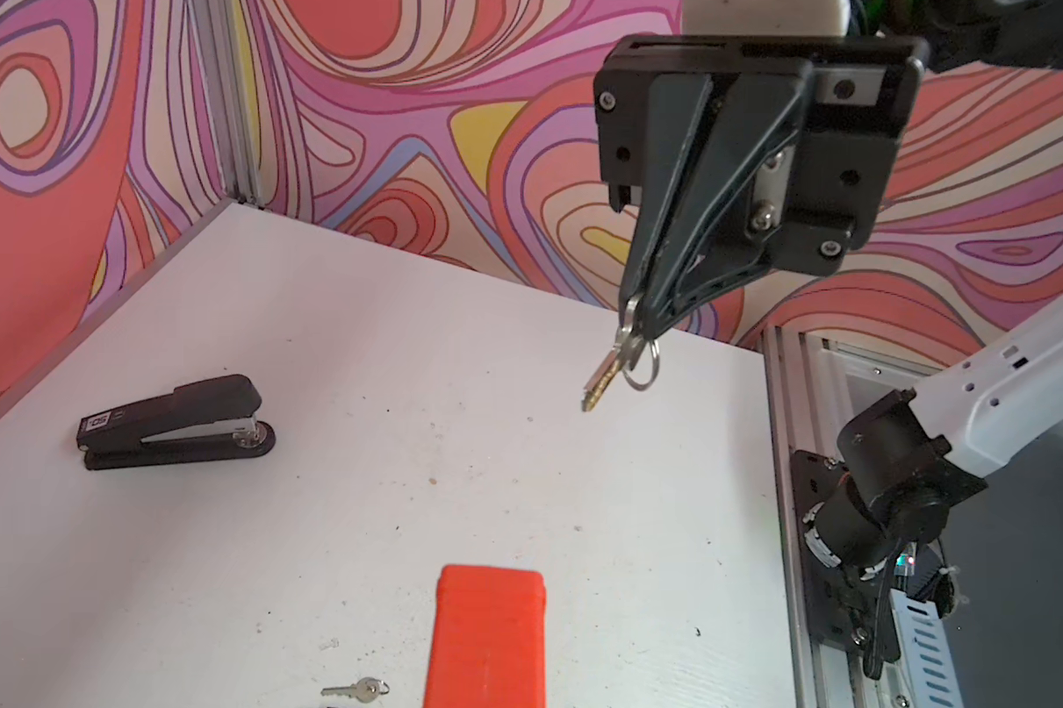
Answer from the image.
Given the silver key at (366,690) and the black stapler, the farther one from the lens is the black stapler.
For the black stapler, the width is six centimetres.
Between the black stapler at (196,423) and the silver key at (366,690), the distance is twenty-five centimetres.
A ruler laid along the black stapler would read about fourteen centimetres.
